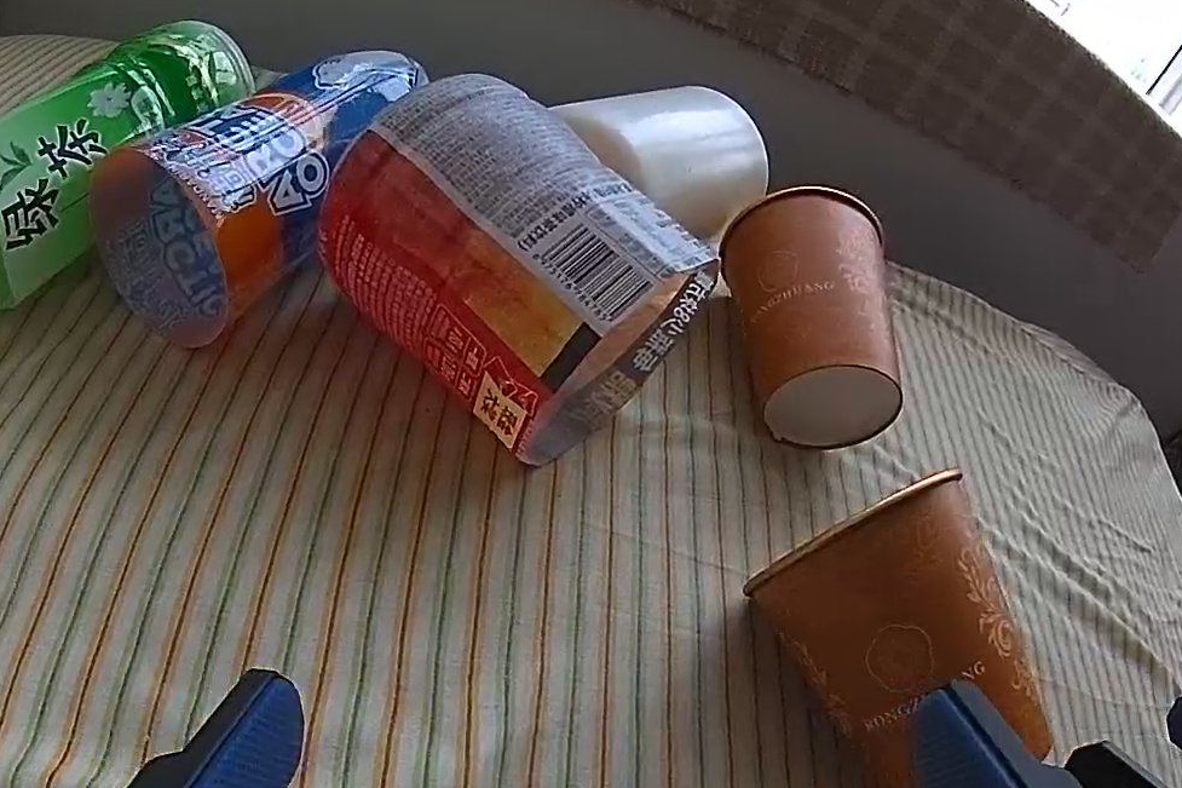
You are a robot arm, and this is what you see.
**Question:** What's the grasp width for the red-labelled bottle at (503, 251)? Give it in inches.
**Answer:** That'd be about 2.9 inches.

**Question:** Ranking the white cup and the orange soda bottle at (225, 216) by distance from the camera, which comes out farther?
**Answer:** The white cup.

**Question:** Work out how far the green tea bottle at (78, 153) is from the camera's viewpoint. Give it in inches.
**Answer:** Maybe 6.4 inches.

